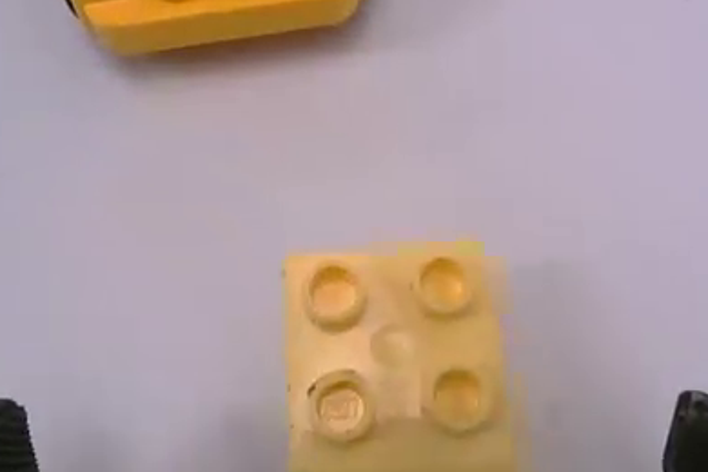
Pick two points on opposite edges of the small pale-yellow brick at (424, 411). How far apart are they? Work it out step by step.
Actual size: about 3.0 cm
Opposite edges: (289, 421), (508, 405)
Size in the image = sqrt((508 - 289)^2 + (421 - 405)^2) = 220 px
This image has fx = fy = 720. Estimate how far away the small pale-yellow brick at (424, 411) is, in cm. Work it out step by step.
Distance from the camera = focal length * actual size / size in the image = 720 * 3.0 / 220 = 9.8 cm
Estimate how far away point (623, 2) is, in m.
0.155
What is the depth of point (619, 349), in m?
0.124
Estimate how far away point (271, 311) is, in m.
0.127
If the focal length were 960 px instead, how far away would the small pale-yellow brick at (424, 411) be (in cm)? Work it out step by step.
Distance from the camera = focal length * actual size / size in the image = 960 * 3.0 / 220 = 13.1 cm
